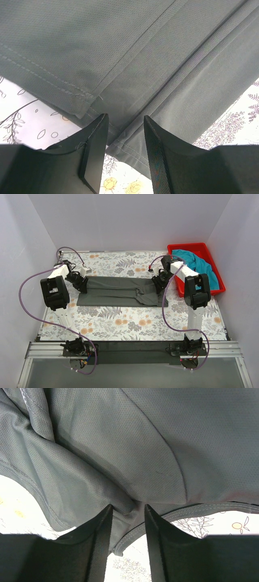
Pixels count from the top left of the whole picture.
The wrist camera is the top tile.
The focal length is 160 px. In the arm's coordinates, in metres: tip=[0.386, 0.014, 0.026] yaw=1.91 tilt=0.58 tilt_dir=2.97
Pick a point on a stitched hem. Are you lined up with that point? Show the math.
Stitched hem: at (133, 146)
Where the gripper would land: (121, 111)
Offset right in the image ≈ 0.013 m
Offset up in the image ≈ -0.042 m
Image right, in the arm's axes = (cos(yaw), sin(yaw)) = (cos(1.91), sin(1.91)) = (-0.333, 0.943)
Image up, in the arm's axes = (-sin(yaw), cos(yaw)) = (-0.943, -0.333)
Move = offset right × image right + offset up × image up = 0.013 × (-0.333, 0.943) + (-0.042) × (-0.943, -0.333) = (0.035, 0.026) m
New position = tip + move = (0.386, 0.014) + (0.035, 0.026) = (0.421, 0.040) m
Distance to move = √(0.035² + 0.026²) = 0.044 m
Lined up (within 0.02 m)? 0.044 ≥ 0.02, so no
